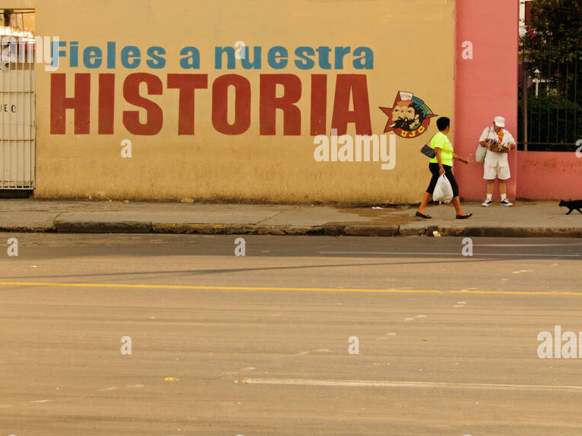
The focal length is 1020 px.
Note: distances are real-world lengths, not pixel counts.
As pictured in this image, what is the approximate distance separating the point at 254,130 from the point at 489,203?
4.42 meters

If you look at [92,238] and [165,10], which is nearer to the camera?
[92,238]

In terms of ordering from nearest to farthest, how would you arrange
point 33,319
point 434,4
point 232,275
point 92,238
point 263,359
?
1. point 263,359
2. point 33,319
3. point 232,275
4. point 92,238
5. point 434,4

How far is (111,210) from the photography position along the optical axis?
1752 cm

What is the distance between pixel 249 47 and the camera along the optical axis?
18539 millimetres

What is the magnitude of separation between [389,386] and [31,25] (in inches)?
685

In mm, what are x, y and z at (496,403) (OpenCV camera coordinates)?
(1165, 1049, 5765)

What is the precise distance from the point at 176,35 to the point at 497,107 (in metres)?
5.97

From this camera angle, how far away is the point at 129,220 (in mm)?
16261

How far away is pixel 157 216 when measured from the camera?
16.7 meters

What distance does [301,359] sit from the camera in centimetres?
691

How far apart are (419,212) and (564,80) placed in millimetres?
4395

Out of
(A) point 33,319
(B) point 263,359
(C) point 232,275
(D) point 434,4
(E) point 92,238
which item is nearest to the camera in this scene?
(B) point 263,359

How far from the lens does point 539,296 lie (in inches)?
371

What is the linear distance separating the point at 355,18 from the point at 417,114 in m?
2.06

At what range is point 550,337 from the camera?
24.5 ft

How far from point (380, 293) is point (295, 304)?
101 centimetres

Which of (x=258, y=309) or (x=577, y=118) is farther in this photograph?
(x=577, y=118)

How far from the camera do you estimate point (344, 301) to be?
30.2ft

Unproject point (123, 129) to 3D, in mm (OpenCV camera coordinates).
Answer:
(-3068, -1621, 18920)

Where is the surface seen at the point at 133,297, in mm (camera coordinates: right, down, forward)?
(-1433, 729, 9488)

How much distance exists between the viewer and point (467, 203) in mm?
18029

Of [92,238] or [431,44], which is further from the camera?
[431,44]
